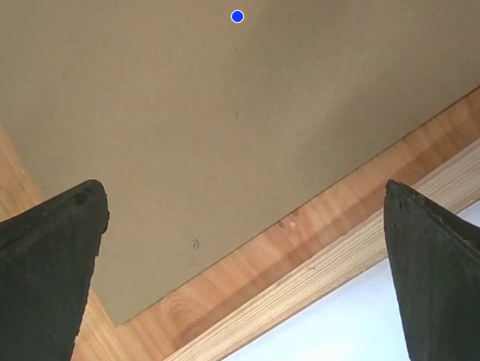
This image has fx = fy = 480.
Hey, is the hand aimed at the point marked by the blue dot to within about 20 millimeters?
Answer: yes
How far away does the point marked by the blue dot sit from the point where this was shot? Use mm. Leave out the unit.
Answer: 222
